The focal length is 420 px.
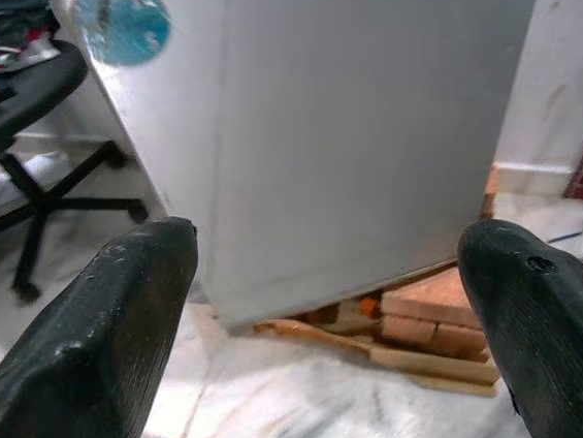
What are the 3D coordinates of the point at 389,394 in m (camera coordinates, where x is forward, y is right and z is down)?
(0.805, 0.188, 0.336)

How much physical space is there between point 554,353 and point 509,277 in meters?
0.016

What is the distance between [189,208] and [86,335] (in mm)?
518

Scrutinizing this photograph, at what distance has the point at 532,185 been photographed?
1.058 meters

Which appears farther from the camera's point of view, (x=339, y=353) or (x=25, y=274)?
(x=25, y=274)

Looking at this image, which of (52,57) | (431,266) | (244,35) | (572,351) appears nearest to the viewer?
(572,351)

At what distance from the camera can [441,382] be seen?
0.799 metres

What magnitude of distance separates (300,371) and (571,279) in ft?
2.778

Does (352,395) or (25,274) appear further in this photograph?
(25,274)

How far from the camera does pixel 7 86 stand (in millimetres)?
891

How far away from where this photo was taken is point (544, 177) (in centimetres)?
103.2

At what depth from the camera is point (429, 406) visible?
77.9cm

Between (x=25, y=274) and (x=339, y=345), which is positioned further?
(x=25, y=274)

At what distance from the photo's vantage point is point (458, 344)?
0.769m

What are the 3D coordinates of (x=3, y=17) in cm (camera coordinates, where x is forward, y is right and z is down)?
(90.8, -61.0, -42.8)

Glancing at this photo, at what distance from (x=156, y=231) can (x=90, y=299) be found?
0.080 ft

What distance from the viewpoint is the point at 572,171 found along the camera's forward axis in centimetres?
101.2

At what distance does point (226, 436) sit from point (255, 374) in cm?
12.5

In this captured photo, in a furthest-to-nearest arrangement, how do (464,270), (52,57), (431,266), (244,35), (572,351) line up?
(52,57) → (431,266) → (244,35) → (464,270) → (572,351)

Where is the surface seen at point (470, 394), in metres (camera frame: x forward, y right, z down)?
(0.782, 0.335, 0.329)

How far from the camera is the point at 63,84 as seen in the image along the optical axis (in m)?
0.955

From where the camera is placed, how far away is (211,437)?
2.640ft
